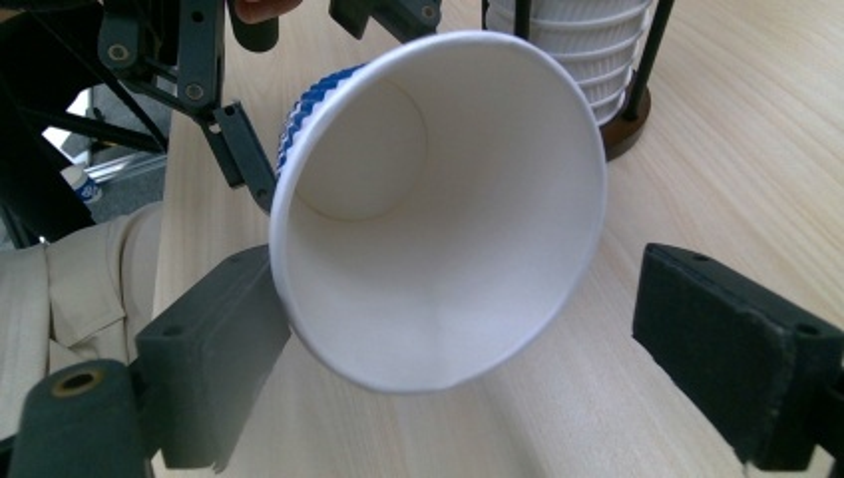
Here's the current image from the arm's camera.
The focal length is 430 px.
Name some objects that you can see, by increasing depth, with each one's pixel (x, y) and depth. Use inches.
- stack of white bowls: [596, 42]; 7.6 in
- black wire cup holder: [620, 134]; 9.0 in

